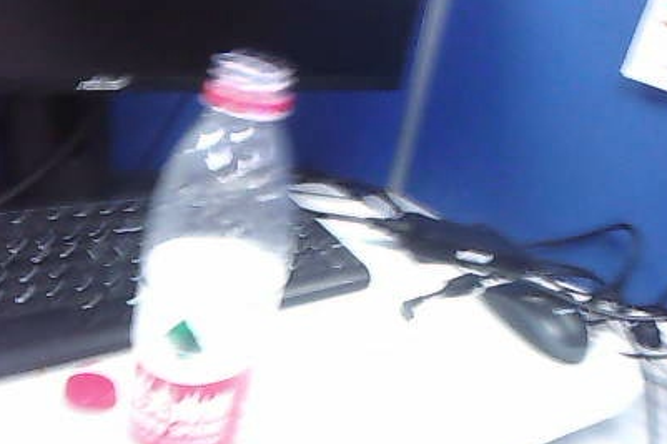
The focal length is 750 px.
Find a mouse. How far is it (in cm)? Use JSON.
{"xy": [541, 316], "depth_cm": 59.7}
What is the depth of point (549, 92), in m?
0.831
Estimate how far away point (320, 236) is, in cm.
63.9
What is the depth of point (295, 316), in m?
0.564
